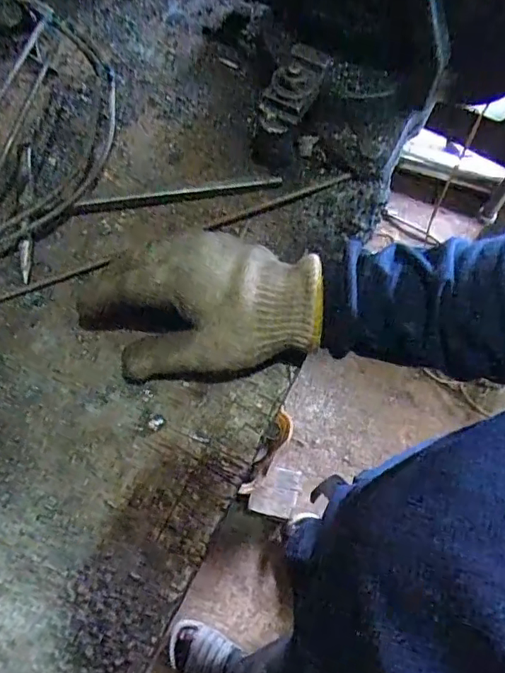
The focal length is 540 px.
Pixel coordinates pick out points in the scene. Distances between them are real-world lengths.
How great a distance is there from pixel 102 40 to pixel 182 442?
40.8 centimetres

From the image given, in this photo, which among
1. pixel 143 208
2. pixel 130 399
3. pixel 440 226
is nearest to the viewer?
pixel 130 399

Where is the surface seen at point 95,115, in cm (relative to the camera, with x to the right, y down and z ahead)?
(-14.3, -20.1, 49.0)

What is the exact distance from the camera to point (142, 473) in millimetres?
360

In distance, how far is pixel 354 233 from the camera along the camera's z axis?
0.422 metres

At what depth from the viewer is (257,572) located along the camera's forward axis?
112.5cm

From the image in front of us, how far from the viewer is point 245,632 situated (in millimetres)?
1085

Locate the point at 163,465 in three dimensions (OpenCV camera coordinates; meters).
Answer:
(-0.060, 0.087, 0.362)

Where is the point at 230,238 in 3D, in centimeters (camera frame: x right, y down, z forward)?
(-1.6, -7.0, 38.7)

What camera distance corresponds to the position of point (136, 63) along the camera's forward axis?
51.9cm

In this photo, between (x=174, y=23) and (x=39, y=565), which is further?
(x=174, y=23)

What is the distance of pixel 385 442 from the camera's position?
126.4 cm

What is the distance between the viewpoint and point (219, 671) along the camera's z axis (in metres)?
1.010

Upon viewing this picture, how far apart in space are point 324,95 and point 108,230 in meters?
0.208

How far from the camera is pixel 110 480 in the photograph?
358 millimetres

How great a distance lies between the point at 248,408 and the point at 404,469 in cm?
11.1

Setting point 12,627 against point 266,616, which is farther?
point 266,616

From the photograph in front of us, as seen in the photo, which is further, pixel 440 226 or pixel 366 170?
pixel 440 226

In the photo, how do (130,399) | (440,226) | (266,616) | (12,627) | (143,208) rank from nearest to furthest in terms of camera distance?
(12,627)
(130,399)
(143,208)
(266,616)
(440,226)

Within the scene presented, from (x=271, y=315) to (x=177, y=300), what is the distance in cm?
6.2

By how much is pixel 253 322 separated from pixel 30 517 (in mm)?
192

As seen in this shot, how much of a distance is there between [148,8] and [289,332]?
1.345 ft

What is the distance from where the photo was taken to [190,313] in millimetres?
354
